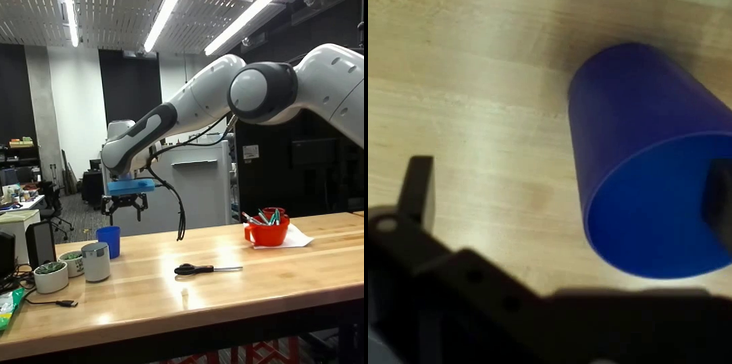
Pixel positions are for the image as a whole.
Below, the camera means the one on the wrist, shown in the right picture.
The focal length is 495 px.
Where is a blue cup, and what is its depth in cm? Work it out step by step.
Pixel: (631, 100)
Edges: (591, 245), (717, 98)
Span in the image = √((717 − 591)² + (245 − 98)²) = 194 px
Physical span ≈ 8.1 cm
Depth = focal length × physical span ÷ span in the image = 495 × 8.1 ÷ 194 = 20.7 cm
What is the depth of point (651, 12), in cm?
25.3
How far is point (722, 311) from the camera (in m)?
0.090
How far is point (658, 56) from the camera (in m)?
0.249
